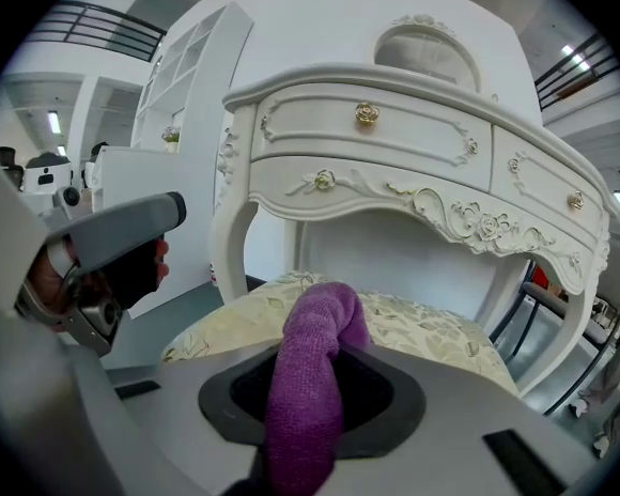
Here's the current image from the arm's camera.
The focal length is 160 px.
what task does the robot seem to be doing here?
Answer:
wiping down furniture
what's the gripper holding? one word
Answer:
cloth
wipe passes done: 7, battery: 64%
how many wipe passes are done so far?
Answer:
7 passes
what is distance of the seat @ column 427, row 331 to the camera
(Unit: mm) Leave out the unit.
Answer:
140
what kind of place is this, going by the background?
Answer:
indoor room with white furniture
